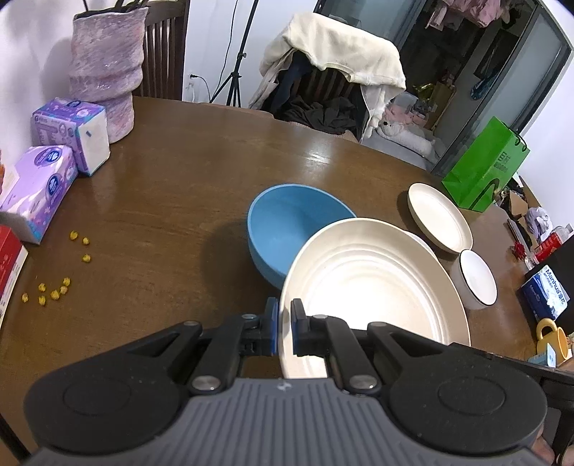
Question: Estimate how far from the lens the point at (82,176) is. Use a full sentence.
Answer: In camera coordinates, the point at (82,176) has a depth of 13.1 in.

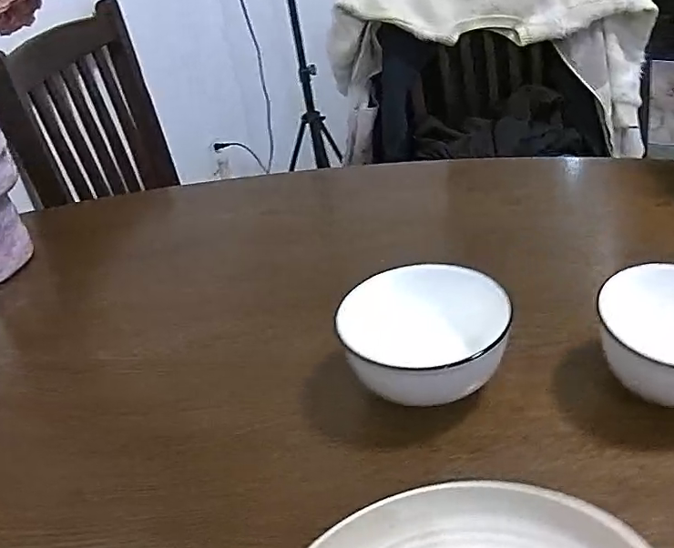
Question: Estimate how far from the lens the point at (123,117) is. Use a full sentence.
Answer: In camera coordinates, the point at (123,117) has a depth of 49.6 in.

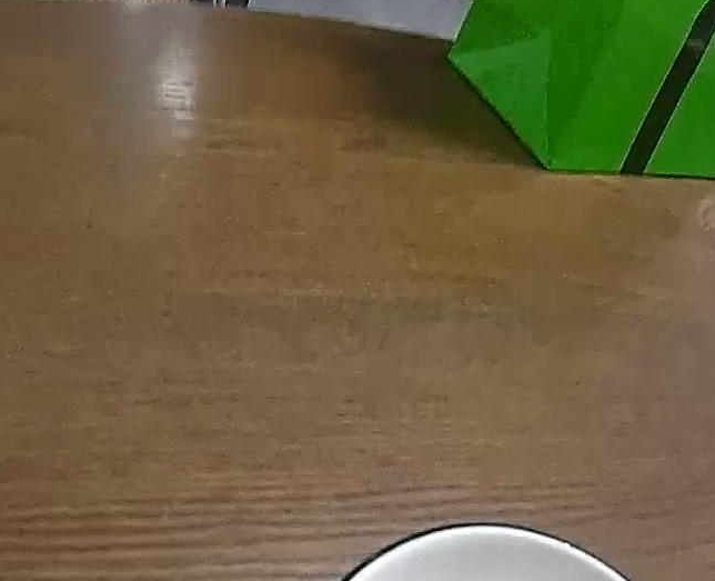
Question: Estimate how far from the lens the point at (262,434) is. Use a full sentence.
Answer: In camera coordinates, the point at (262,434) has a depth of 10.1 in.

